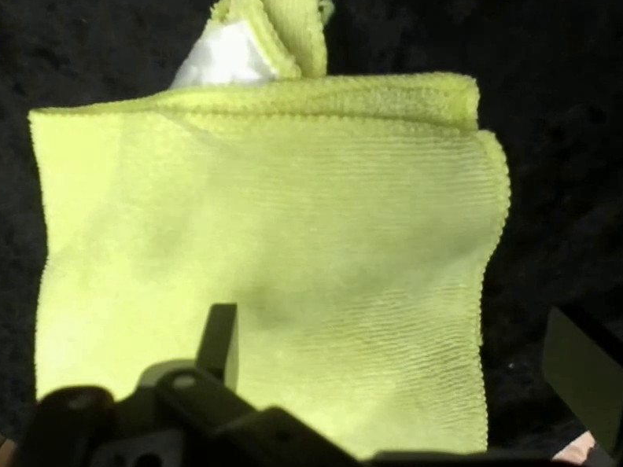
is pixel 235,214 closer than 20 cm to the camera
Yes.
Tell me how far into the scene pixel 135,30 sits, measured from the camera. Tell me briefly.
18.2 cm or so.
Need the closer of pixel 522,426 and pixel 481,8 to the camera. Answer in a sentence.
Pixel 481,8 is closer to the camera.
Pixel 252,120 is how far from the camera? Tell me briefly.
Approximately 16.2 cm.
depth of the folded yellow ribbed cloth at 267,218
Answer in a sentence.
The depth is 17.2 cm.
